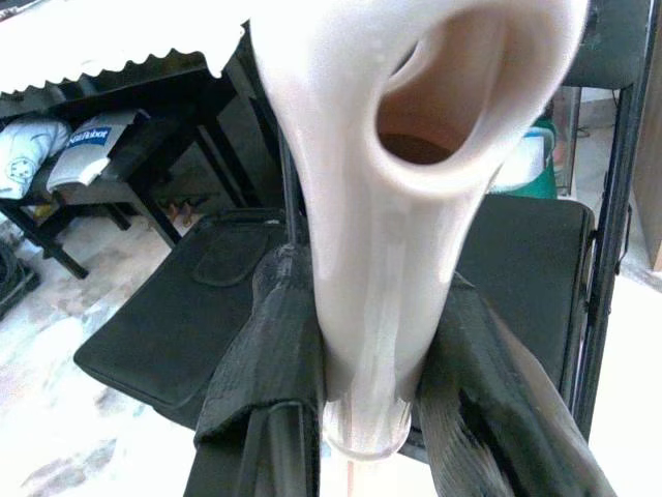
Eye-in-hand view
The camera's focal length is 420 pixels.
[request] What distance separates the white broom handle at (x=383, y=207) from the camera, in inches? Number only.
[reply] 2.1
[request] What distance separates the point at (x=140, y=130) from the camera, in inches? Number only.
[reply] 40.8
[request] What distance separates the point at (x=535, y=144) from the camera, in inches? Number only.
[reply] 35.2
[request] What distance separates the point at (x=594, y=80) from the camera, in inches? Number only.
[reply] 15.6
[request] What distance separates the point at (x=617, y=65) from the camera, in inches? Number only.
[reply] 15.1
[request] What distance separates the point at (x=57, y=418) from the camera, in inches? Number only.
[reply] 43.0
